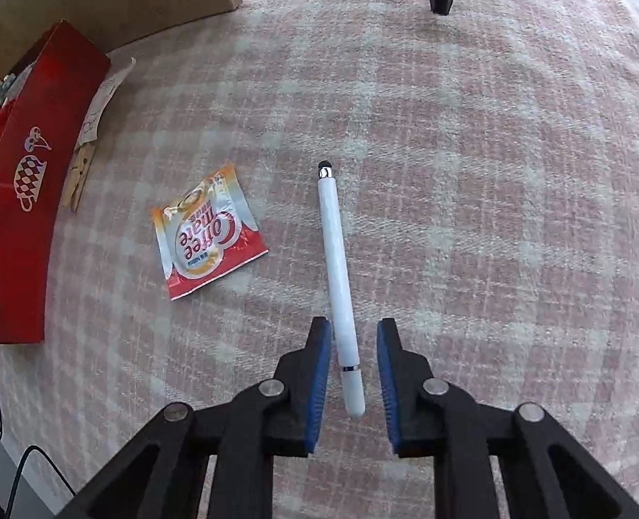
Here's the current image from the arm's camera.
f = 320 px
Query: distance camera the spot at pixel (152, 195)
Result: Depth: 9.6 in.
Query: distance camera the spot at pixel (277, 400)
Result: Depth: 3.6 in.
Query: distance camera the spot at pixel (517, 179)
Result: Depth: 6.7 in.
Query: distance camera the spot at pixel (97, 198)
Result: Depth: 10.5 in.
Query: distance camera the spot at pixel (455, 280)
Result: Depth: 6.9 in.
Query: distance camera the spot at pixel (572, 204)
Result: Depth: 6.2 in.
